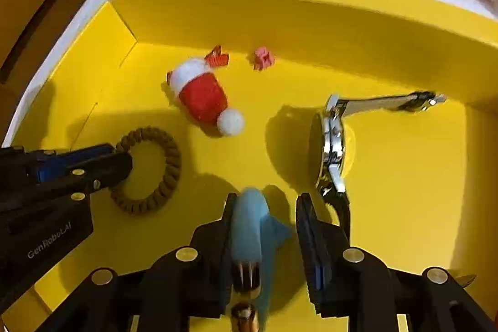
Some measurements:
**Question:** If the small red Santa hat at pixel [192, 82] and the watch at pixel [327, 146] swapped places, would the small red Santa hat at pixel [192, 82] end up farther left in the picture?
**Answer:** No.

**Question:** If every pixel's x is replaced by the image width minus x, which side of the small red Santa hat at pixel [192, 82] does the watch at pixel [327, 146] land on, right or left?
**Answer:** Left.

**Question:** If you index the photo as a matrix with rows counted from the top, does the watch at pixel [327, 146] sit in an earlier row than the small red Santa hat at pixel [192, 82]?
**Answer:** No.

